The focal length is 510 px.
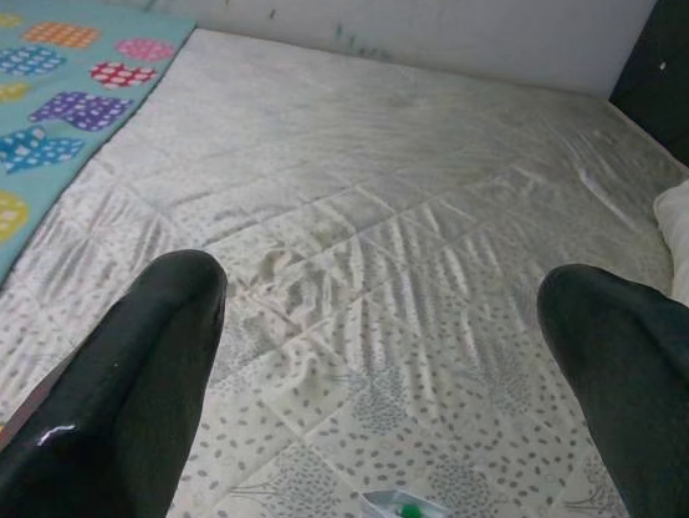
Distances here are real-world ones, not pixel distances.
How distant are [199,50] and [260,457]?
1057 millimetres

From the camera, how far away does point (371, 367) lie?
1.830ft

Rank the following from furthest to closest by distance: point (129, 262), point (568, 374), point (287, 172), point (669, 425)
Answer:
point (287, 172), point (129, 262), point (568, 374), point (669, 425)

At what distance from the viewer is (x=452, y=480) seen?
473mm

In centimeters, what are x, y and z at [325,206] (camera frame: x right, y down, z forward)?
(-3.1, -8.4, 79.3)

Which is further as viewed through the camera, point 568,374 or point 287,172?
point 287,172

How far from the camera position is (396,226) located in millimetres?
785

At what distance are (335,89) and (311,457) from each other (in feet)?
3.06

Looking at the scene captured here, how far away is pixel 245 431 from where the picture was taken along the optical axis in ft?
1.56

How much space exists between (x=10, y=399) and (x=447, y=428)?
0.41 metres

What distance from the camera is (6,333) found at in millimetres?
514

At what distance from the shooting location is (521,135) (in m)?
1.19

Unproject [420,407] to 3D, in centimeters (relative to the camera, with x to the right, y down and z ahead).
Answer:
(7.9, 15.4, 52.8)

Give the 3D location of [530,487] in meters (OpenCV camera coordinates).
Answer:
(0.176, 0.217, 0.480)

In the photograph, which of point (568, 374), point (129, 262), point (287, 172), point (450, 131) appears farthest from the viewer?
point (450, 131)

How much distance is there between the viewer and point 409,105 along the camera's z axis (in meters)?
1.21

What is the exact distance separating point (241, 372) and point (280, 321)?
83 mm

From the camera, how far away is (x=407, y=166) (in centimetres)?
95.2

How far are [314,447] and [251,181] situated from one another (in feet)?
1.53

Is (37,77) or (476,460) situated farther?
(37,77)

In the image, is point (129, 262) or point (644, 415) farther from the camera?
point (129, 262)

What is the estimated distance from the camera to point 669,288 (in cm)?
79.7

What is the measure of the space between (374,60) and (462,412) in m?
1.15
